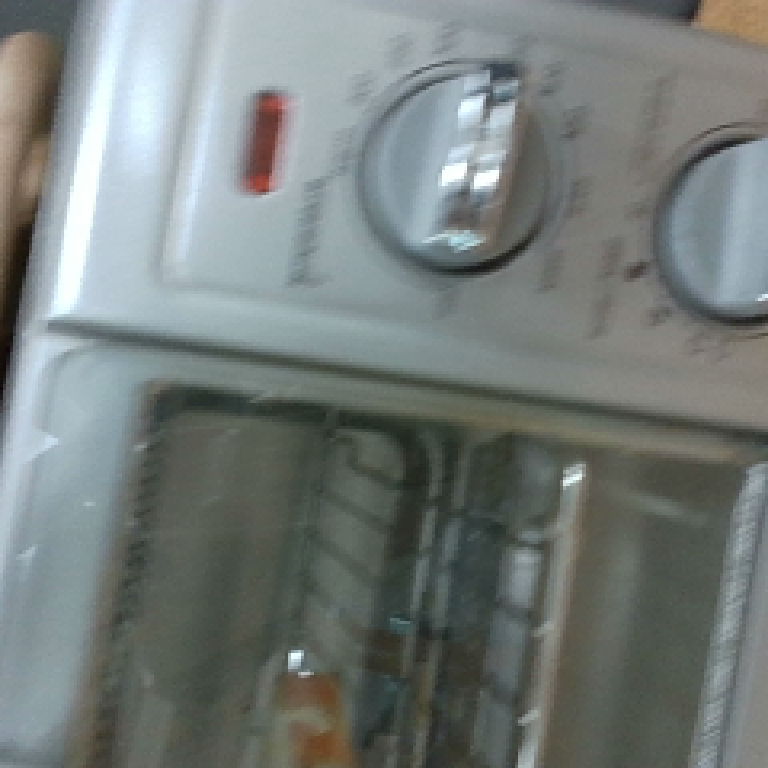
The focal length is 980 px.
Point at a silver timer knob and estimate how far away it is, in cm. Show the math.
Pixel: (747, 219)
Edge pixels: (750, 139), (750, 321)
Span in pixels = 321 - 139 = 182 px
Physical span ≈ 3.6 cm
Depth = focal length × physical span / span in pixels = 980 × 3.6 / 182 = 19.4 cm
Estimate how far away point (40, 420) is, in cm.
19.2
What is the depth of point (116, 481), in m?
0.194
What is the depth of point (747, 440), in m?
0.209
